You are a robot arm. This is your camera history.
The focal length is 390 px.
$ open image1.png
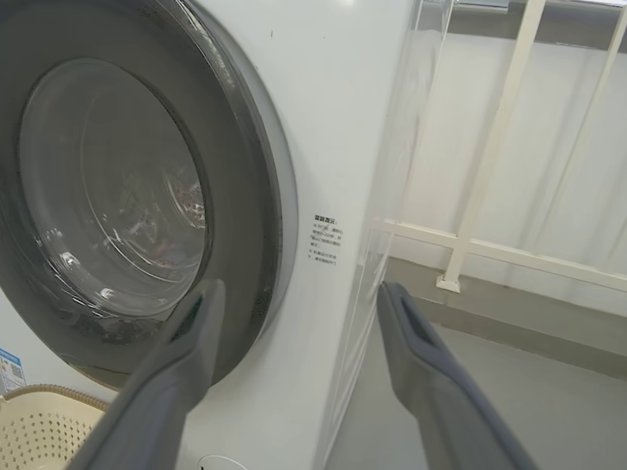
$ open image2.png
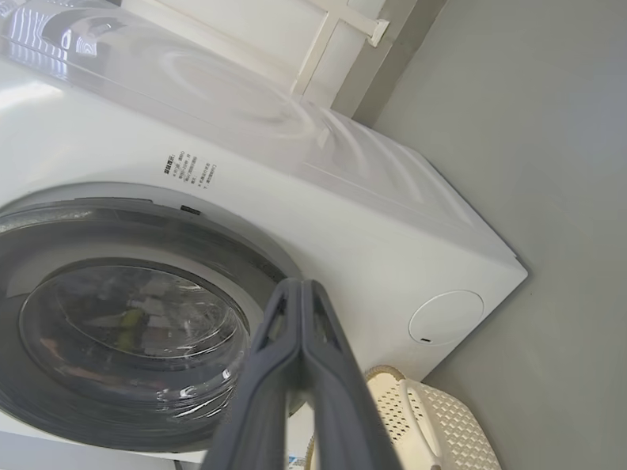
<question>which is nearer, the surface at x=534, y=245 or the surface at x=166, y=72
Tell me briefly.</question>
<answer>I'd say the surface at x=166, y=72.</answer>
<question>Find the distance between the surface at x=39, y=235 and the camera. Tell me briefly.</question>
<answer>The surface at x=39, y=235 sits about 33.8 centimetres away.</answer>
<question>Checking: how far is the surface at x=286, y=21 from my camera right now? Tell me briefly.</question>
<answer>It's 101.2 centimetres away.</answer>
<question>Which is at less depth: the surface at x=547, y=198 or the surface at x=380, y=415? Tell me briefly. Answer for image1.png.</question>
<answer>The surface at x=380, y=415 is closer.</answer>
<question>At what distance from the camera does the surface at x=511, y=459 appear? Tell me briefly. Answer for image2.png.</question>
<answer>Roughly 47.1 centimetres.</answer>
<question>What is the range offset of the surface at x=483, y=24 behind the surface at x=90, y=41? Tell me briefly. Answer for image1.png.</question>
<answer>Looks like 60.4 centimetres.</answer>
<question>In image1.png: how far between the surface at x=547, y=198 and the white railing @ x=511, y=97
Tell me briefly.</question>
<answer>Looks like 28.9 centimetres.</answer>
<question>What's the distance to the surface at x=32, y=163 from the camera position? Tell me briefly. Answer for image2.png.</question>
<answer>I'd estimate 34.3 centimetres.</answer>
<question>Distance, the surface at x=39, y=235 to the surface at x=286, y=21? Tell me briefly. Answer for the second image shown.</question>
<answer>Roughly 90.3 centimetres in a straight line.</answer>
